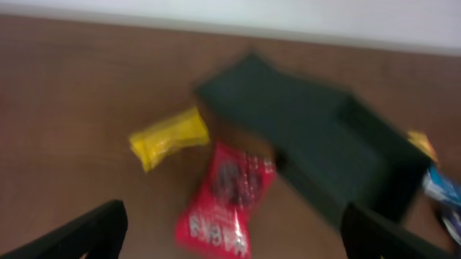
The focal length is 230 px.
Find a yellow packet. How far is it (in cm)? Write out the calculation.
Pixel: (180, 132)
Edge pixels: (136, 154), (203, 123)
Span in pixels = √((203 - 136)² + (154 - 123)²) = 74 px
Physical span ≈ 12.6 cm
Depth = focal length × physical span / span in pixels = 230 × 12.6 / 74 = 39.2 cm
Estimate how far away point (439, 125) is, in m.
0.54
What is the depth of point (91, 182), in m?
0.37
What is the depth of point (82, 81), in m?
0.44
